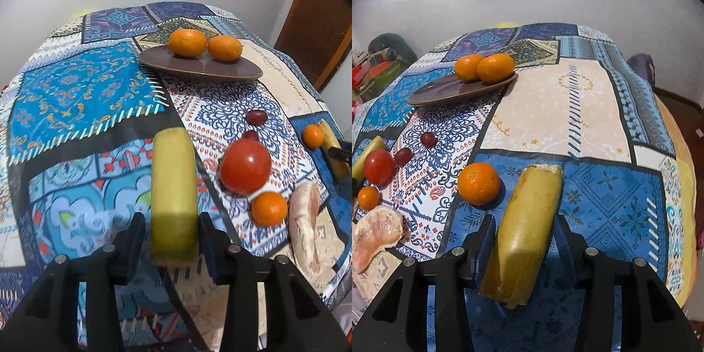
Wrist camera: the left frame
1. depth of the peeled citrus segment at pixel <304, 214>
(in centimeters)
About 11.9 centimeters.
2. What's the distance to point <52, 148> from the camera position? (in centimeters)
15.0 centimeters or so.
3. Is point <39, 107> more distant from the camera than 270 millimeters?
Nope
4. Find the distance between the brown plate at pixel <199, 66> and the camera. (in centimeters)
The depth is 22.3 centimeters.
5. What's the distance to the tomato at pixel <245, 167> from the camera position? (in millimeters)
Around 123 millimeters.
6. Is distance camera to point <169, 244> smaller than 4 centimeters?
Nope
